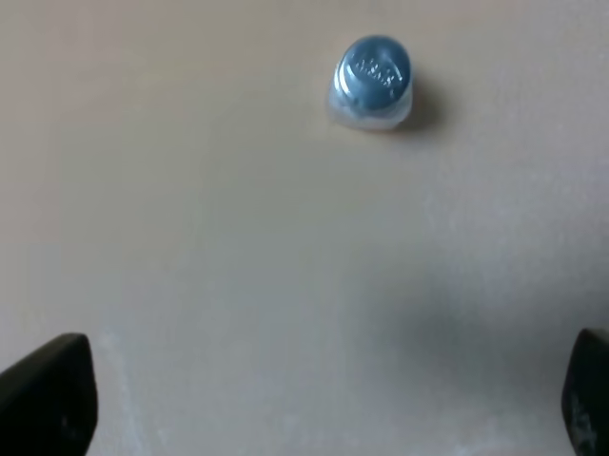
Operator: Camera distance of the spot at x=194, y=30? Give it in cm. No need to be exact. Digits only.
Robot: 33
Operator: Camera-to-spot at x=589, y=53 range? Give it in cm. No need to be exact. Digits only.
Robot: 32
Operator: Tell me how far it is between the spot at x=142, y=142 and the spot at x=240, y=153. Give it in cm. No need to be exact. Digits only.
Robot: 6
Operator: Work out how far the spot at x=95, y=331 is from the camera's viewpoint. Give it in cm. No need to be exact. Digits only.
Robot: 34
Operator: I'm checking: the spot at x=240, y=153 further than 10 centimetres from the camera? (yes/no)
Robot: Yes
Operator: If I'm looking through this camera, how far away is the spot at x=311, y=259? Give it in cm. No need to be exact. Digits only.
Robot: 34
